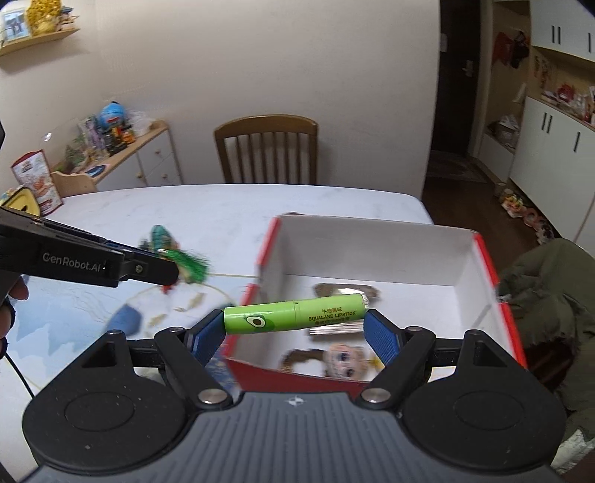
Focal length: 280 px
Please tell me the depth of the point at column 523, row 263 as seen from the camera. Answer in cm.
52.9 centimeters
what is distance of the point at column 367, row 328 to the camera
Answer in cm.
13.0 centimeters
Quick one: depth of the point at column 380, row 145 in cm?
119.3 centimeters
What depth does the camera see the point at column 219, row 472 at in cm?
3.4 centimeters
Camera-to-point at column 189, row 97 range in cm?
110.1 centimeters
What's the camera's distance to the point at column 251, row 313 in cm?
13.5 centimeters
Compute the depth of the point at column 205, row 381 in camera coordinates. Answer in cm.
6.2 centimeters
